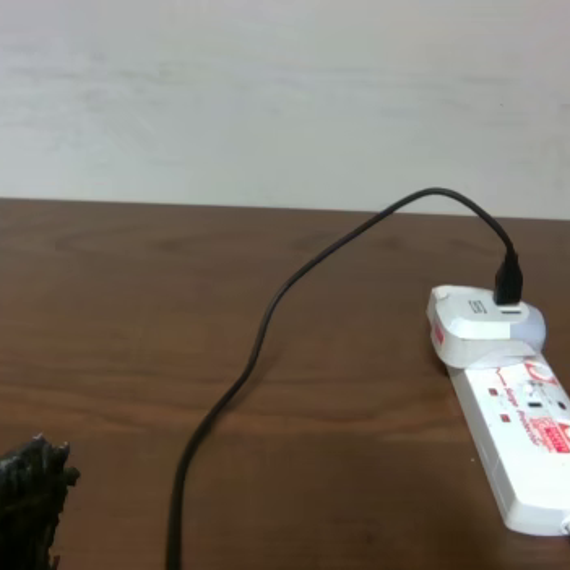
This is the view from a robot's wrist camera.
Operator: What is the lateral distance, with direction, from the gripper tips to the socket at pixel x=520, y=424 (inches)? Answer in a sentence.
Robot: The TCP must translate sideways to align with the socket at pixel x=520, y=424, by 4.7 in right.
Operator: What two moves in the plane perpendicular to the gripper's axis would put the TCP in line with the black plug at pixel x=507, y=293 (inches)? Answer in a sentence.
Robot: To line the gripper up with the black plug at pixel x=507, y=293 in its own frame, it should move 5.0 in right and 2.9 in down.
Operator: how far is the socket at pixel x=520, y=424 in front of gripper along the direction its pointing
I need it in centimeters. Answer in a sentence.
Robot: Along the gripper's pointing direction, the socket at pixel x=520, y=424 lies ahead of the fingertips by 17.1 cm.
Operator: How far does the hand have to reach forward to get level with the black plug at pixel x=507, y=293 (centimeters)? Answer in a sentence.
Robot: Counting only the direction the gripper points, the black plug at pixel x=507, y=293 is ahead of the jaw tips by 24.1 cm.
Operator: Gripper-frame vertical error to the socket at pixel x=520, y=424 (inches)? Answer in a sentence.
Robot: In the end effector's frame, the vertical correction needed to align with the socket at pixel x=520, y=424 is 4.9 in down.
